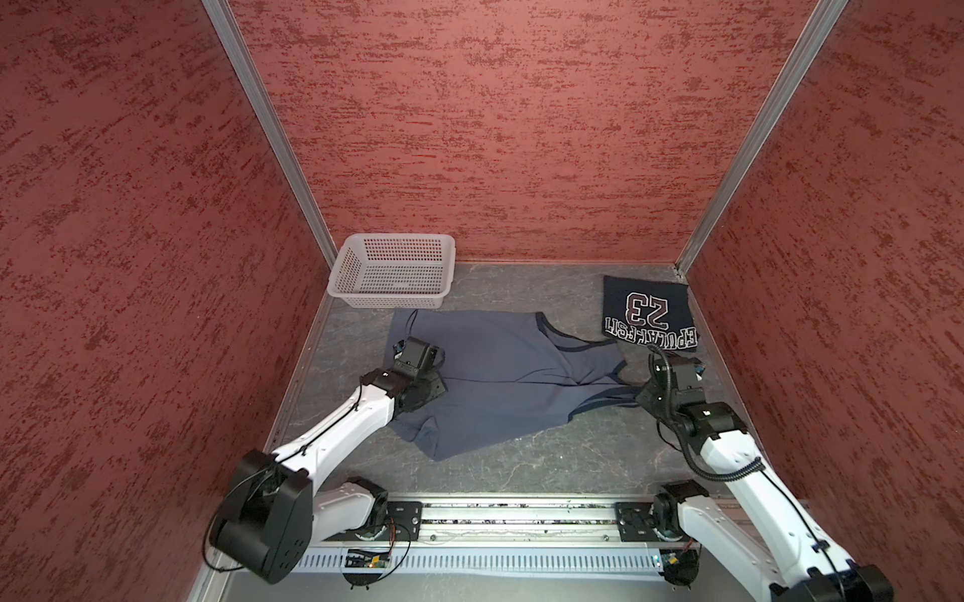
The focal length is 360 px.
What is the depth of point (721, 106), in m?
0.88
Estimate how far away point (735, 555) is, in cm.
52.7
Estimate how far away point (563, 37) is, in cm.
76.1
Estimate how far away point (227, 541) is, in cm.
41.5
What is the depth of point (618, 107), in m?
0.87
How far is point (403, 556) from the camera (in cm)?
70.5
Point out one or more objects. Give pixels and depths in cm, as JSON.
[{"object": "navy tank top red trim", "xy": [658, 314], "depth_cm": 108.3}, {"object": "white plastic laundry basket", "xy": [403, 272], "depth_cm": 120.5}, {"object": "aluminium front rail", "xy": [447, 521], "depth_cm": 76.5}]
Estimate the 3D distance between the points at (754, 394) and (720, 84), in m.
0.77
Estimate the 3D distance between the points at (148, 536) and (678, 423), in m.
0.88
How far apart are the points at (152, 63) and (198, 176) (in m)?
0.18
